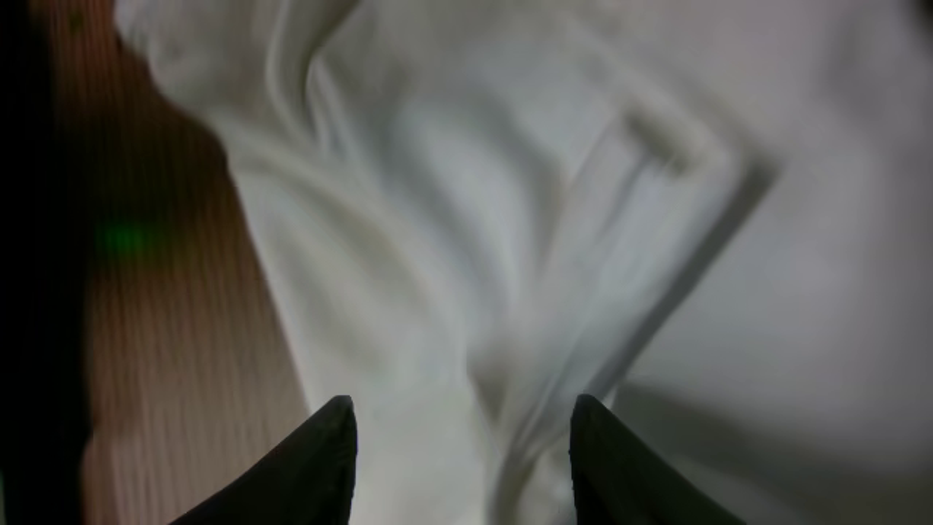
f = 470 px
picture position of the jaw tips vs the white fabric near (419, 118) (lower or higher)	lower
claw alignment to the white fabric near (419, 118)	1.3 cm left, 5.2 cm up
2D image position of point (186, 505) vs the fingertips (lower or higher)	lower
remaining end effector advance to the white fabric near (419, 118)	6.8 cm
